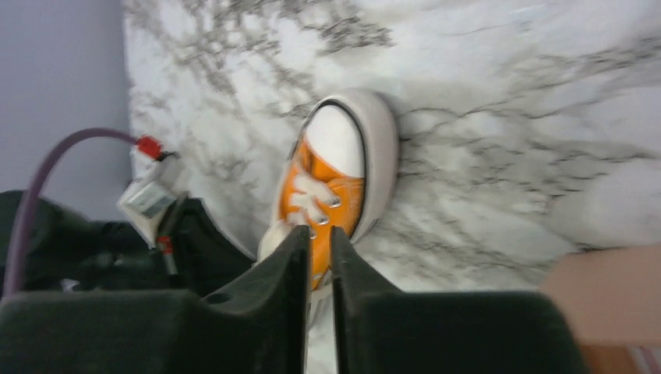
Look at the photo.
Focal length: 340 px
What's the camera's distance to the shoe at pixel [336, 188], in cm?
22.6 centimetres
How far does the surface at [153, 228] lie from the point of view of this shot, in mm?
287 millimetres
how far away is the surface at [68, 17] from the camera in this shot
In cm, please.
55.9 centimetres
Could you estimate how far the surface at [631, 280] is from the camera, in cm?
12.4 centimetres
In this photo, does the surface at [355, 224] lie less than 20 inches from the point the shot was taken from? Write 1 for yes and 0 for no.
1
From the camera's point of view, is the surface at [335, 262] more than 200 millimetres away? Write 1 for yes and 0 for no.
0
